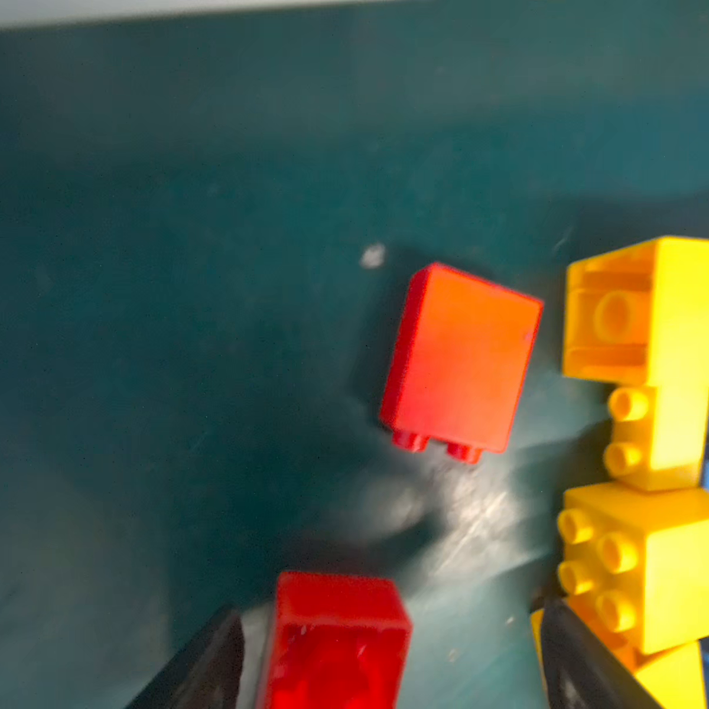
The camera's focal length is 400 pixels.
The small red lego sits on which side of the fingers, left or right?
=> left
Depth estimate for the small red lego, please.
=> about 8.8 centimetres
